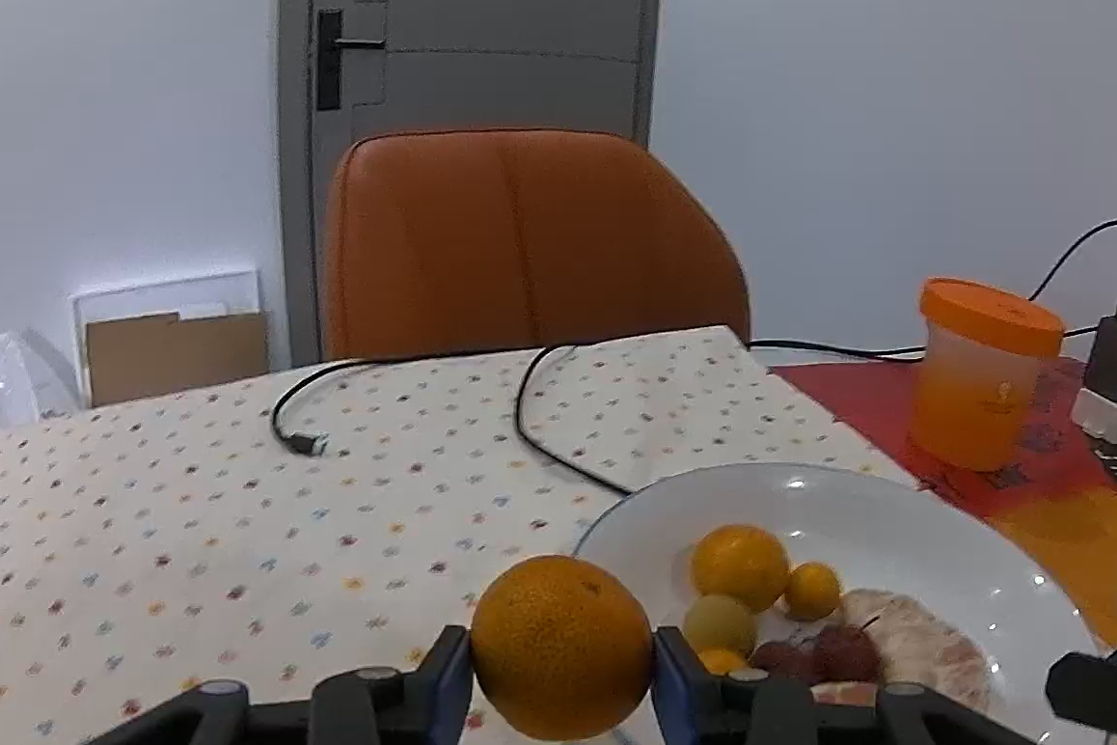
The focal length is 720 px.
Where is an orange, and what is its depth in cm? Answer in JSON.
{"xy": [562, 648], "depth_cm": 12.9}
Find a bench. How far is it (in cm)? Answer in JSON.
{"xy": [91, 523], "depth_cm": 31.1}
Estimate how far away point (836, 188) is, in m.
1.103
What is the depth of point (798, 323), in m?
1.277
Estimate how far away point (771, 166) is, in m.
1.255
